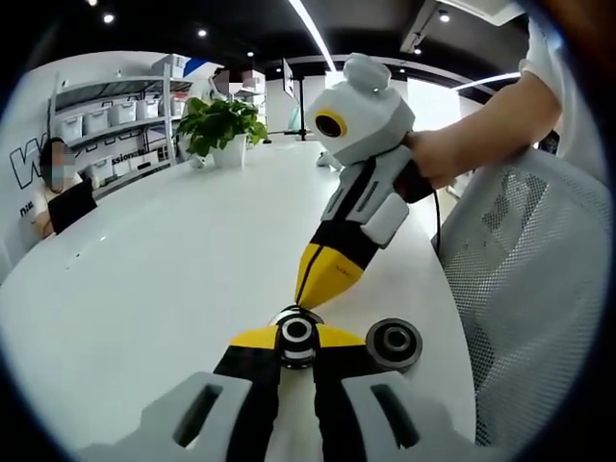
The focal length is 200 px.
The surface at x=248, y=352 is how far from the camera? About 3 inches
Determine whether the surface at x=340, y=71 is positioned farther from the camera than the wheel at pixel x=295, y=332. (Y/N) Y
Is the surface at x=159, y=135 set back farther from the camera than the surface at x=341, y=301? (Y/N) Y
Is the surface at x=309, y=211 farther from the camera than the surface at x=180, y=168? (Y/N) N
Quick check: how far is the surface at x=245, y=304 from the surface at x=340, y=71? About 244 inches
how far apart the wheel at pixel x=295, y=332 and the surface at x=159, y=135 About 124 inches
depth of the surface at x=245, y=304 About 7 inches
